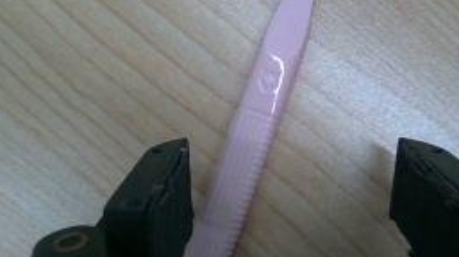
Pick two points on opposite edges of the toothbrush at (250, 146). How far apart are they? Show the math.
Actual size: about 1.3 cm
Edge pixels: (227, 138), (267, 152)
Size in pixels = sqrt((267 - 227)^2 + (152 - 138)^2) = 42 px
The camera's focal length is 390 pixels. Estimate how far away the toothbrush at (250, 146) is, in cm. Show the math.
Distance = focal length * actual size / size in pixels = 390 * 1.3 / 42 = 12.1 cm
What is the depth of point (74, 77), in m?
0.12
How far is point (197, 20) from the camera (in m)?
0.12
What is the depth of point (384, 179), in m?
0.11
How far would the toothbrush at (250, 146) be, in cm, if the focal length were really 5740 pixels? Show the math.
Distance = focal length * actual size / size in pixels = 5740 * 1.3 / 42 = 177.7 cm
